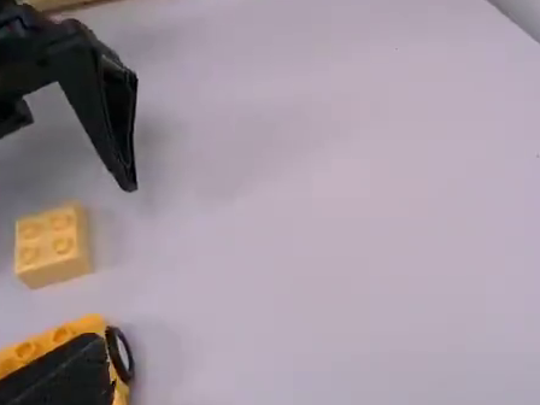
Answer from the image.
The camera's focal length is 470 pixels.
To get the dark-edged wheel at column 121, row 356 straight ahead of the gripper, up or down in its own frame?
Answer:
down
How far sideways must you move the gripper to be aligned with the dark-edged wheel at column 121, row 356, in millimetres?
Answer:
left: 99
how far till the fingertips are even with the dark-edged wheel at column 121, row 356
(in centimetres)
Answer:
9.0
